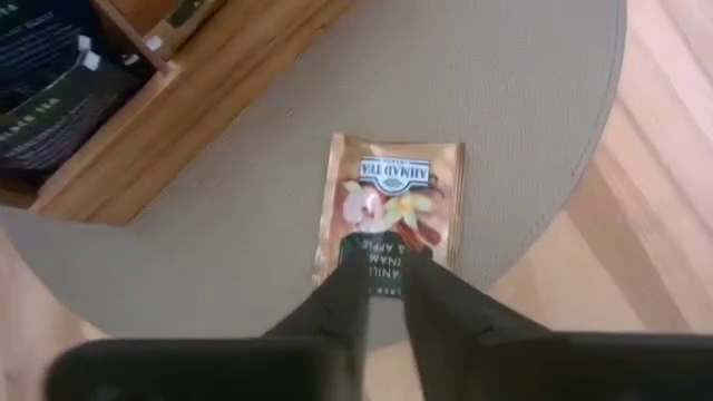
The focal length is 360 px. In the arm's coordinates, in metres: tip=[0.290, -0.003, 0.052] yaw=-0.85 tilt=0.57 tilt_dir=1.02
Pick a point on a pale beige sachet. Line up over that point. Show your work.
Pale beige sachet: at (388, 212)
Spot straight below the gripper: (400, 265)
Error right in the picture ≈ -0.004 m
Error up in the picture ≈ 0.025 m
Picture right, in the arm's axes = (cos(yaw), sin(yaw)) = (cos(-0.85), sin(-0.85)) = (0.660, -0.751)
Picture up, in the arm's axes = (-sin(yaw), cos(yaw)) = (0.751, 0.660)
Move = error right × picture right + error up × picture up = -0.004 × (0.660, -0.751) + 0.025 × (0.751, 0.660) = (0.016, 0.020) m
Target = tip + move = (0.290, -0.003) + (0.016, 0.020) = (0.306, 0.017) m
Length of the move = √(0.016² + 0.020²) = 0.026 m
Lined up before the move (within 0.02 m)? 0.026 ≥ 0.02, so no
